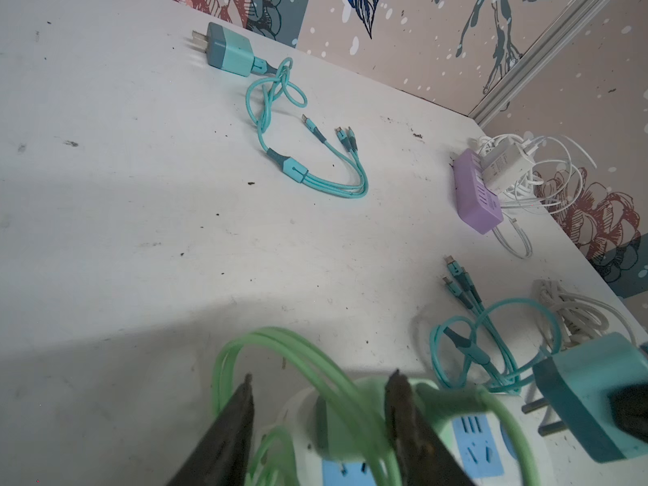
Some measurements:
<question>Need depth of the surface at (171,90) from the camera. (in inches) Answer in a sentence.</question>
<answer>From the lens, the surface at (171,90) is about 9.6 in away.</answer>
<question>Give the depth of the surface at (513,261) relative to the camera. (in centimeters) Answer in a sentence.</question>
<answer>From the viewpoint of this photo, the surface at (513,261) is 39.6 cm away.</answer>
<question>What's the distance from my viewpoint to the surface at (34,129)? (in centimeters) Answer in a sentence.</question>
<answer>In camera coordinates, the surface at (34,129) has a depth of 16.8 cm.</answer>
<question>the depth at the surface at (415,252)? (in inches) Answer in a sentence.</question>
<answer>The range from the camera to the surface at (415,252) is 11.6 in.</answer>
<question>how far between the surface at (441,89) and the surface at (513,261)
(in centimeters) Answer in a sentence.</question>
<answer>The estimated distance from the surface at (513,261) to the surface at (441,89) is 46.2 cm.</answer>
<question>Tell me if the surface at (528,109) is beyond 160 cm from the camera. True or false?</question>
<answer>False.</answer>
